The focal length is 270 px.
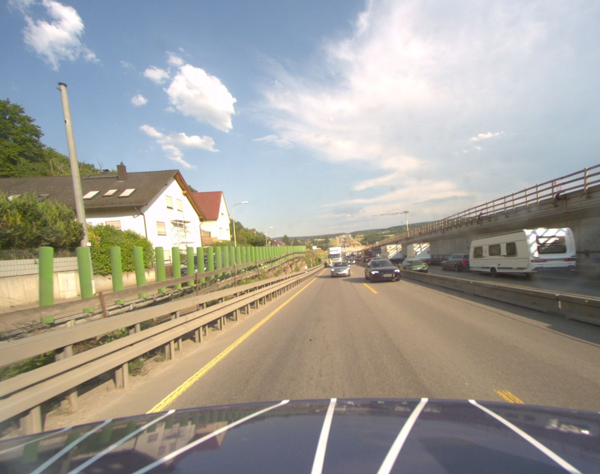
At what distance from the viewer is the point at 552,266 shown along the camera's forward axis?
10.9m

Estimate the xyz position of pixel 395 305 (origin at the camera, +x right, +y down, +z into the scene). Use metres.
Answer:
(3.33, 2.38, 8.74)

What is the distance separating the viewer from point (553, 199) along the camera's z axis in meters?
16.7

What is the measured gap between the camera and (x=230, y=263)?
11875mm

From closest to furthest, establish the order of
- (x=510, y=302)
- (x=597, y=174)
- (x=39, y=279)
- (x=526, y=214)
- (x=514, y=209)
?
(x=39, y=279) → (x=510, y=302) → (x=597, y=174) → (x=526, y=214) → (x=514, y=209)

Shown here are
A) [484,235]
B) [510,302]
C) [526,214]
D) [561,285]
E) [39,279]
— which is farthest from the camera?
[484,235]

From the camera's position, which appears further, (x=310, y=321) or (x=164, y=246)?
(x=164, y=246)

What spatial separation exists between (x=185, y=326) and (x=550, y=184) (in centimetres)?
2317

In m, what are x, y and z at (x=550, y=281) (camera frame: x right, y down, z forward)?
(12.97, 2.27, 12.18)

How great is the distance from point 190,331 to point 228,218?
49987mm

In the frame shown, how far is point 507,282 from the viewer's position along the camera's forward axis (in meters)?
12.8

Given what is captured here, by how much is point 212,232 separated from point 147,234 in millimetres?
21772

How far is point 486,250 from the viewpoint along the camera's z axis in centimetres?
1533

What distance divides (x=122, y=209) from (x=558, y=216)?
33245 mm

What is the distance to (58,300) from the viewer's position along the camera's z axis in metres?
13.1

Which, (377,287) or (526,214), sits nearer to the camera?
(377,287)

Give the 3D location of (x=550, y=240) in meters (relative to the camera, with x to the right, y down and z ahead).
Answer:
(11.90, 0.12, 11.36)

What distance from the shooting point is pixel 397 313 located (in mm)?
7554

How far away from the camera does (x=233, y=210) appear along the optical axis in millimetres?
33245

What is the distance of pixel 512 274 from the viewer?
1287cm

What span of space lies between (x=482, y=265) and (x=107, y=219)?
29.3m

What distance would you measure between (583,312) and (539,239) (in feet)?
29.1

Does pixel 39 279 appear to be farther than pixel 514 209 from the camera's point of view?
No
